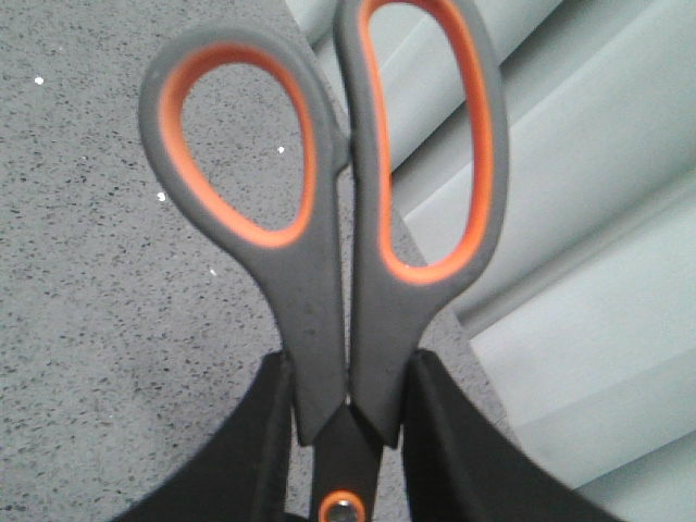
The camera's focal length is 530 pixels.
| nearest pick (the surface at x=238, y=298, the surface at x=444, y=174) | surface at x=238, y=298 |
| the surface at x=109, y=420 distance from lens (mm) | 225 |
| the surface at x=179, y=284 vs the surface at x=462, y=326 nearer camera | surface at x=179, y=284 |
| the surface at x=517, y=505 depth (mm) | 62 |
